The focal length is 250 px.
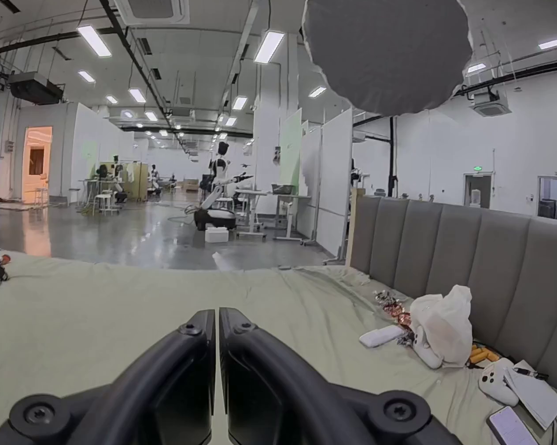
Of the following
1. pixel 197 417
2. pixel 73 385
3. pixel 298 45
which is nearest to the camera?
pixel 197 417

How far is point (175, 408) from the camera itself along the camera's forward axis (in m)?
0.062

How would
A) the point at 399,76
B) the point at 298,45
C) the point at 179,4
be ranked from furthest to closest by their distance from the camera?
the point at 298,45 > the point at 179,4 > the point at 399,76

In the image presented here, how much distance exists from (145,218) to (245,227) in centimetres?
212.8

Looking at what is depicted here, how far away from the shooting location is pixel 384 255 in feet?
3.250

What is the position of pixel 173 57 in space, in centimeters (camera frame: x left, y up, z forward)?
(278.2, 471.5, 560.3)

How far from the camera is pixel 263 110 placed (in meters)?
5.799

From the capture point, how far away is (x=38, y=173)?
4.588 meters

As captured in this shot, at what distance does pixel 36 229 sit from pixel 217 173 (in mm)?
3247

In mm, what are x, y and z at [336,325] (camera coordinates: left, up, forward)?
(-171, -287, 667)

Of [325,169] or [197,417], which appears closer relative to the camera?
[197,417]

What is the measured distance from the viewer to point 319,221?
11.799ft

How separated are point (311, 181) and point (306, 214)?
0.544 meters

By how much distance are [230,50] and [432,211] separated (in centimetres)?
693.0

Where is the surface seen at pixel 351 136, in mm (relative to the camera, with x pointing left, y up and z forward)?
(-852, 942, 2667)

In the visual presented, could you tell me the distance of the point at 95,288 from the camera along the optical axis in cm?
64.9

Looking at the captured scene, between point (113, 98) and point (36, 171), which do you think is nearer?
point (36, 171)

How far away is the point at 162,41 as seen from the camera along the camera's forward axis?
4.957 metres

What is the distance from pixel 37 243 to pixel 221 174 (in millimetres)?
3019

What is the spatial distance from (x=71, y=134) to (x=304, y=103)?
6.659m

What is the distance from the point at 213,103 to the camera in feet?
23.600

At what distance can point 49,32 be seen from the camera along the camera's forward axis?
2797mm
